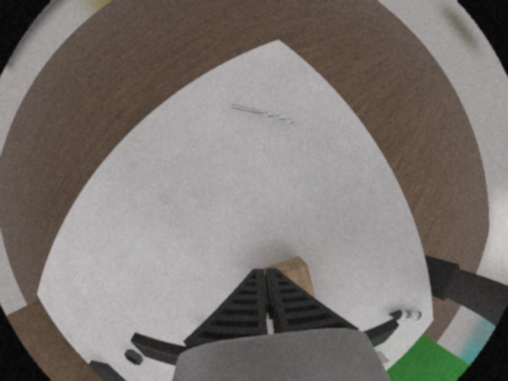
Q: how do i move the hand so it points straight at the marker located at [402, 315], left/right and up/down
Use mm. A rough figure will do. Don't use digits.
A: two hundred nineteen millimetres right / one hundred forty-one millimetres down
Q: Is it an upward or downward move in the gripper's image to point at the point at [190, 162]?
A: up
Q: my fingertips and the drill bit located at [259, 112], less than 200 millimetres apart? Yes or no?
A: yes
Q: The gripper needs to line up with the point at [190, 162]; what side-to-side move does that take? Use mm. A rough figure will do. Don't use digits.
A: sixty-four millimetres left
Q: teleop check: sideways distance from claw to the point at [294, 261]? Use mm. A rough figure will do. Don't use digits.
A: thirty-one millimetres right
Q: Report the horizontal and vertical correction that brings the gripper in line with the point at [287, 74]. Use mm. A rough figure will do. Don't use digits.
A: thirty-four millimetres right / one hundred sixty-four millimetres up
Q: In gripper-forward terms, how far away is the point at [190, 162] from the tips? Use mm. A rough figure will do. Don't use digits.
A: seventy millimetres
